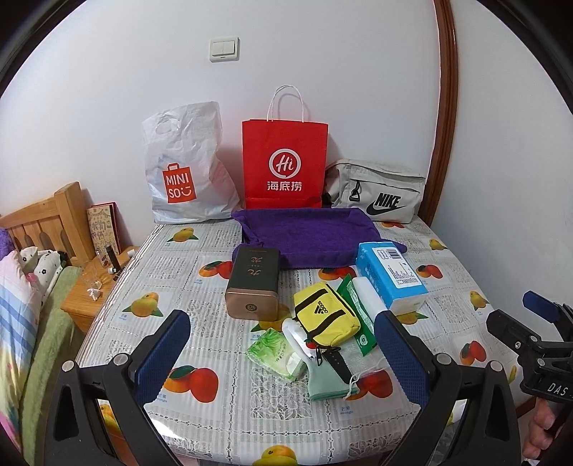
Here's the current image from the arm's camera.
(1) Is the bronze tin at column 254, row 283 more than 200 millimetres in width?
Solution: no
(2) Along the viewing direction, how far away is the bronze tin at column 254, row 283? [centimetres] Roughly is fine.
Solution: 33
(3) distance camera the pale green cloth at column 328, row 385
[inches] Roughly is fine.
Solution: 10
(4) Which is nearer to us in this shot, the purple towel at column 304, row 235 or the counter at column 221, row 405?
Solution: counter
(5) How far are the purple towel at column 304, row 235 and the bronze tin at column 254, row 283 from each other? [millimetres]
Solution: 262
